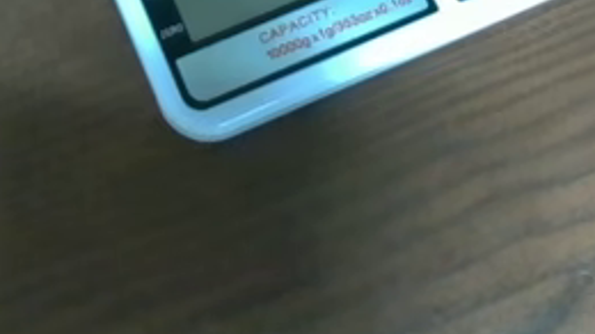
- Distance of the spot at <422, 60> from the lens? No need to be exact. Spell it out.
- two hundred millimetres
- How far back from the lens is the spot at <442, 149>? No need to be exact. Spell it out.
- one hundred ninety-six millimetres
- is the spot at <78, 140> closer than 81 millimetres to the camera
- nope
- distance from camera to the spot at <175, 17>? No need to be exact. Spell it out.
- one hundred eighty millimetres
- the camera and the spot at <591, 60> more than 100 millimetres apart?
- yep
